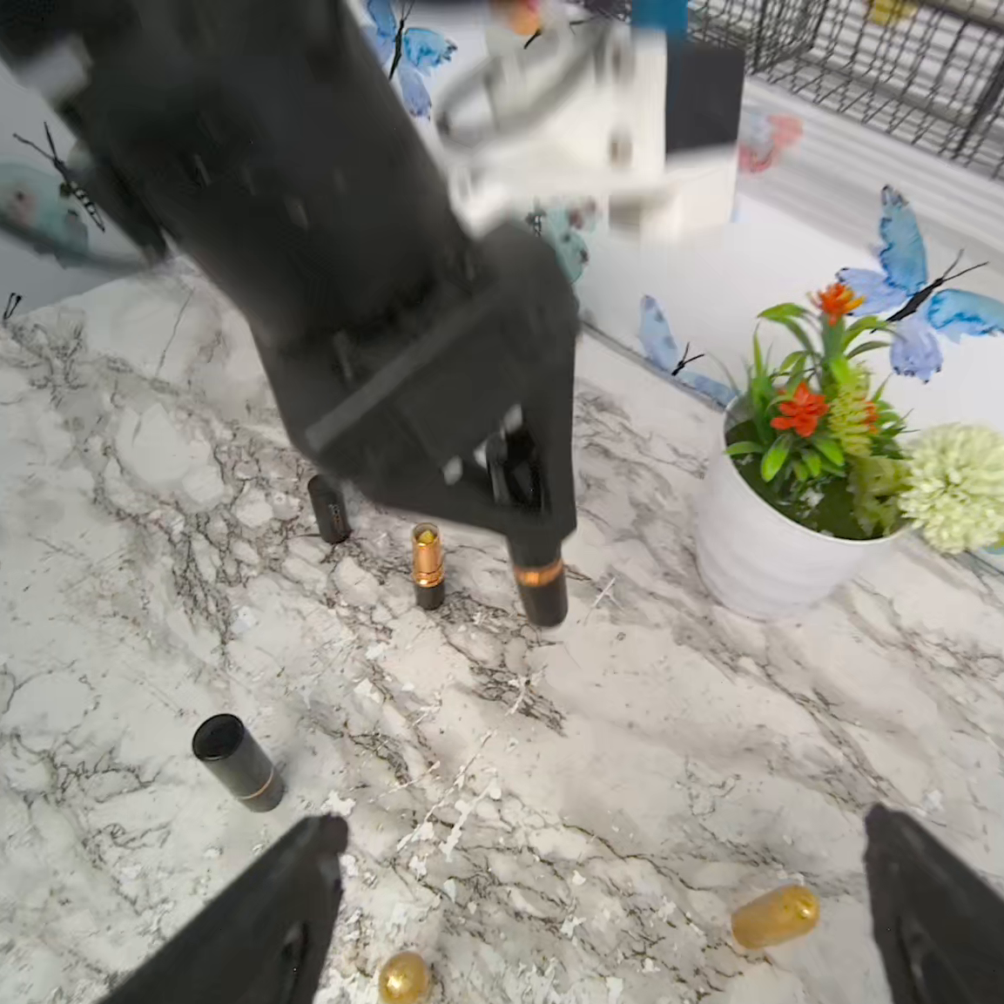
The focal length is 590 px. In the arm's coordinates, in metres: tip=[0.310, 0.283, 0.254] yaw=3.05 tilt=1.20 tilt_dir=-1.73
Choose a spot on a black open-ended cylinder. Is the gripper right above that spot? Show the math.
Black open-ended cylinder: pixel (226, 749)
Going straight down, the gripper lands at: (501, 1000)
Offset right in the image ≈ -0.126 m
Offset up in the image ≈ 0.068 m
Image right, in the arm's axes = (cos(yaw), sin(yaw)) = (cos(3.05), sin(3.05)) = (-0.996, 0.091)
Image up, in the arm's axes = (-sin(yaw), cos(yaw)) = (-0.091, -0.996)
Move = offset right × image right + offset up × image up = -0.126 × (-0.996, 0.091) + 0.068 × (-0.091, -0.996) = (0.119, -0.079) m
New position = tip + move = (0.310, 0.283) + (0.119, -0.079) = (0.429, 0.204) m
Length of the move = √(0.119² + (-0.079)²) = 0.143 m
Lined up (within 0.02 m)? 0.143 ≥ 0.02, so no
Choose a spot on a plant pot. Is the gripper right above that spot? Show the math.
Plant pot: pixel (771, 568)
Going straight down, the gripper lands at: (501, 1000)
Offset right in the image ≈ 0.139 m
Offset up in the image ≈ 0.192 m
Image right, in the arm's axes = (cos(yaw), sin(yaw)) = (cos(3.05), sin(3.05)) = (-0.996, 0.091)
Image up, in the arm's axes = (-sin(yaw), cos(yaw)) = (-0.091, -0.996)
Move = offset right × image right + offset up × image up = 0.139 × (-0.996, 0.091) + 0.192 × (-0.091, -0.996) = (-0.156, -0.179) m
New position = tip + move = (0.310, 0.283) + (-0.156, -0.179) = (0.154, 0.104) m
Length of the move = √((-0.156)² + (-0.179)²) = 0.237 m
Lined up (within 0.02 m)? 0.237 ≥ 0.02, so no
